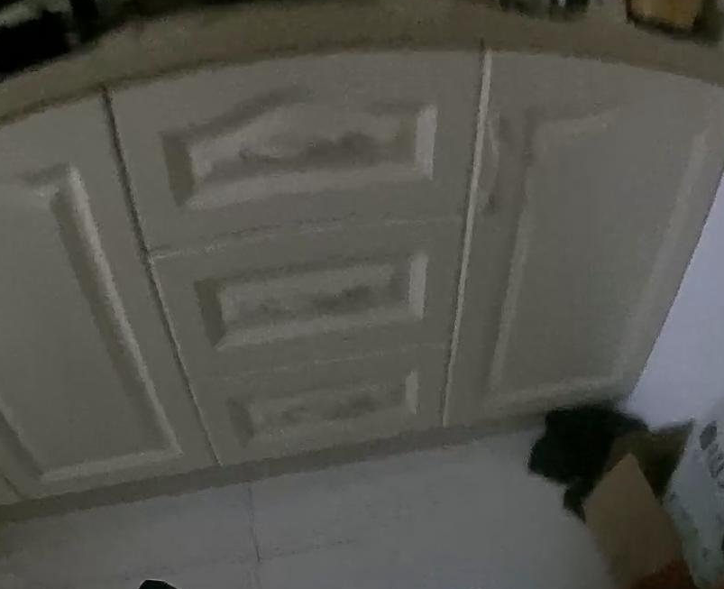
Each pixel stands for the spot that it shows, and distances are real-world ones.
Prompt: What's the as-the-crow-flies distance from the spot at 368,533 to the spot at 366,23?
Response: It's about 81.8 cm.

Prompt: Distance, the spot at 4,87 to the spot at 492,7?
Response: Looks like 56.2 cm.

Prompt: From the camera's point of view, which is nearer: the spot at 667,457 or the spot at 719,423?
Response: That's the spot at 719,423.

